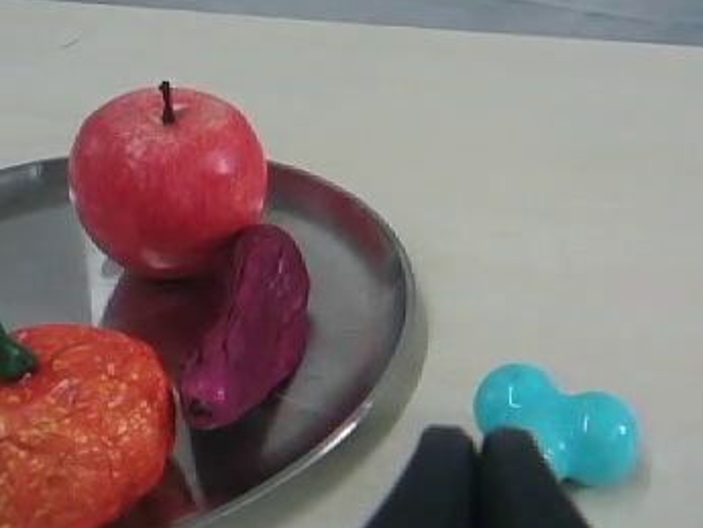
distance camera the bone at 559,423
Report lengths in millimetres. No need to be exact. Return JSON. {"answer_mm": 342}
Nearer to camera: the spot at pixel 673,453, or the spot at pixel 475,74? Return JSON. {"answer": "spot at pixel 673,453"}
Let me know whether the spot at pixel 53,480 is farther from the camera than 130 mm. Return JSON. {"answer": true}
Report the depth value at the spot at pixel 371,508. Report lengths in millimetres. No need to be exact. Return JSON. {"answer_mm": 343}
